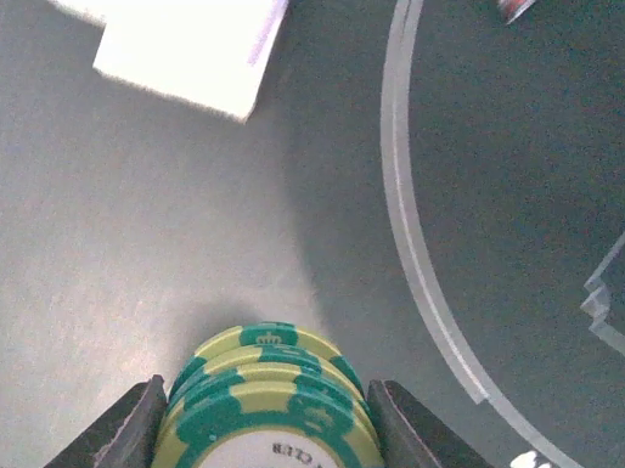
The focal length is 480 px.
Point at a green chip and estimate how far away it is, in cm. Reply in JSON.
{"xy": [266, 454], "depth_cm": 7.5}
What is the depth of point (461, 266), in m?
0.210
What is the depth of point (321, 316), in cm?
21.2
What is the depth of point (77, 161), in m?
0.210
